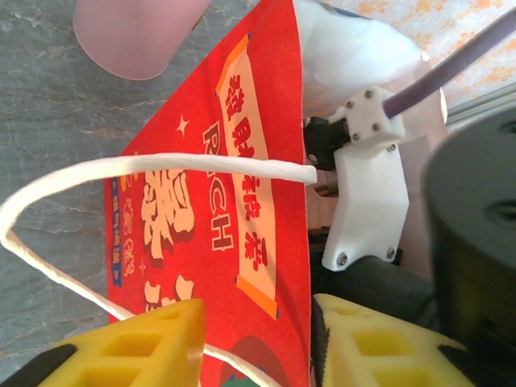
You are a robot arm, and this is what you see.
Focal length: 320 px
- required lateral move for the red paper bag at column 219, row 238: left
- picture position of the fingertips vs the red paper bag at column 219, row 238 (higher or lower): lower
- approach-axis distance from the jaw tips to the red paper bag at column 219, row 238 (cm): 4.1
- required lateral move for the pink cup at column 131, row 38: left
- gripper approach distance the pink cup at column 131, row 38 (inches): 10.2
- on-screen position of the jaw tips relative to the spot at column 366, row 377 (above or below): above
